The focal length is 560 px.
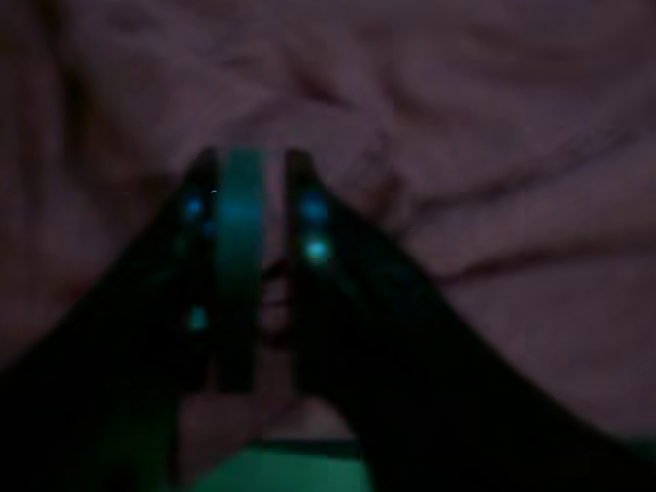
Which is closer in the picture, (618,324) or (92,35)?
(92,35)

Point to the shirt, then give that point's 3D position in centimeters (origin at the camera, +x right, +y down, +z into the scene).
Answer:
(527, 119), at (6.5, -4.2, 19.5)

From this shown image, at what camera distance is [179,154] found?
0.591 ft

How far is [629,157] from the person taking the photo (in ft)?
0.67

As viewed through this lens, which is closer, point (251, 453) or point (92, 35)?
point (92, 35)

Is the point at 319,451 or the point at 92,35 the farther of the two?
the point at 319,451

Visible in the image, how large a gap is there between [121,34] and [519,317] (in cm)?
17.0

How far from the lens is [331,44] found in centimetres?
17.7

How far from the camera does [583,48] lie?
0.625 ft

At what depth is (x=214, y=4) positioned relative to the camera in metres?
0.17

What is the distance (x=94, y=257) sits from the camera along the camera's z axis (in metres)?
0.19

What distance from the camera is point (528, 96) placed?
0.19 m

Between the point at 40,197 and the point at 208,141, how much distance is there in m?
0.06

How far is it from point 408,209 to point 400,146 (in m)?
0.02

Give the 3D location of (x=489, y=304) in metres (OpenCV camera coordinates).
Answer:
(0.058, 0.021, 0.214)

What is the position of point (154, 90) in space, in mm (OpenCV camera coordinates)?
(-55, -49, 173)

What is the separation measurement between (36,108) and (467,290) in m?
0.16

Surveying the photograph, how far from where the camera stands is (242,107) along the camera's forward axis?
17.9cm
